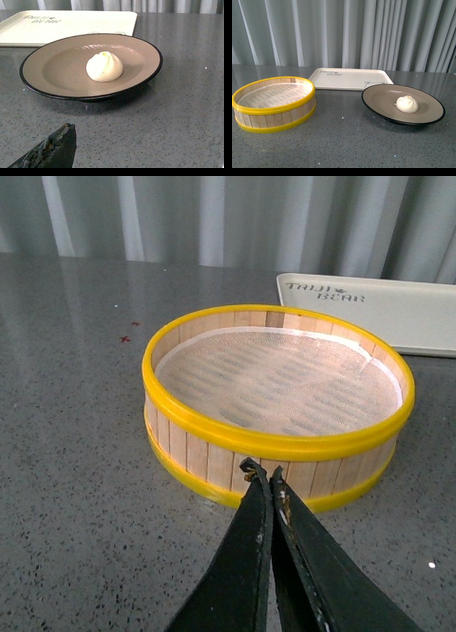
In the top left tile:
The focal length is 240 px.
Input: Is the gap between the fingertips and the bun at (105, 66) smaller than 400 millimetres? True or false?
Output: True.
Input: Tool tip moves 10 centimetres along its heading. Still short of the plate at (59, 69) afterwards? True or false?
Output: True.
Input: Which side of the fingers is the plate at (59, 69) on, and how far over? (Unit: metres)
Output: Left by 0.156 metres.
